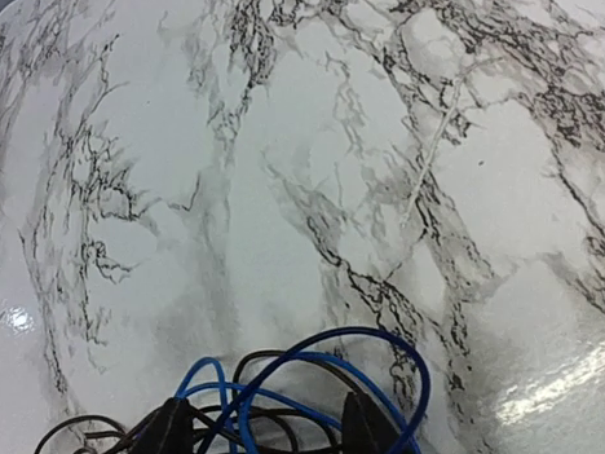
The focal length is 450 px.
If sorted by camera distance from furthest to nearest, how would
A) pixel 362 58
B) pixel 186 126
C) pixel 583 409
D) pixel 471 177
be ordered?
pixel 186 126
pixel 362 58
pixel 471 177
pixel 583 409

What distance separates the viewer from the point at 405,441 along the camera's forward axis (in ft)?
0.252

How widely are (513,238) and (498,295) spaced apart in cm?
1.8

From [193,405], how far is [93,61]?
0.728ft

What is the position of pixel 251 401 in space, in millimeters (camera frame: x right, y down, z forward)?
(-15, 54, 131)

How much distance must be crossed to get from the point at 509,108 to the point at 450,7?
0.191 feet

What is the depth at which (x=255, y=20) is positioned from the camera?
0.676ft

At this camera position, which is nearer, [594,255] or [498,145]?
[594,255]

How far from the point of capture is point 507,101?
142 mm

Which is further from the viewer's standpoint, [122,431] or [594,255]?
[122,431]

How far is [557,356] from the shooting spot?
0.355 ft

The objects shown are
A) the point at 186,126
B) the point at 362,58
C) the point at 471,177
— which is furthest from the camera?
the point at 186,126

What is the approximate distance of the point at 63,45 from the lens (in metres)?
0.280

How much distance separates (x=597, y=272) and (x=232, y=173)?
134 mm

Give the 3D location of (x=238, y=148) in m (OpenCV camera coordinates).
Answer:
(-0.026, -0.032, 0.176)

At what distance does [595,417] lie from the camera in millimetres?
98

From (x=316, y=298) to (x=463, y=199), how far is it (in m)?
0.056

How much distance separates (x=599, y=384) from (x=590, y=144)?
75mm

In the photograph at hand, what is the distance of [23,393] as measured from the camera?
0.544 ft

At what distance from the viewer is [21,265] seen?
199 mm

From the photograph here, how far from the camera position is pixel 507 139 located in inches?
5.41

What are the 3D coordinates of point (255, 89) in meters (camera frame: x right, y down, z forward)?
(-0.020, -0.059, 0.186)

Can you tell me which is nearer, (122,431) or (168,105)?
(122,431)
